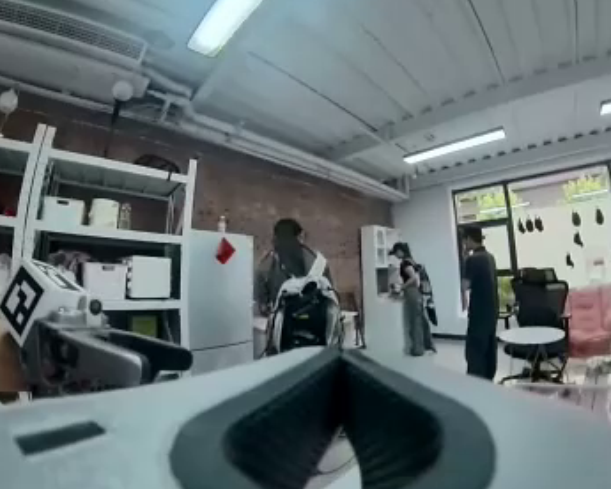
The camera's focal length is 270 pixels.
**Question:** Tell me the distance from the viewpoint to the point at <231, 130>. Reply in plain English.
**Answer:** 2.40m, roughly.

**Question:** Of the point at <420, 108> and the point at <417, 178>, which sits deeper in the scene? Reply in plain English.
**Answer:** The point at <417, 178> is the farther one.

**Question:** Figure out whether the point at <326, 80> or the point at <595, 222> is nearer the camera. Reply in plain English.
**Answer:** The closer one is the point at <326, 80>.

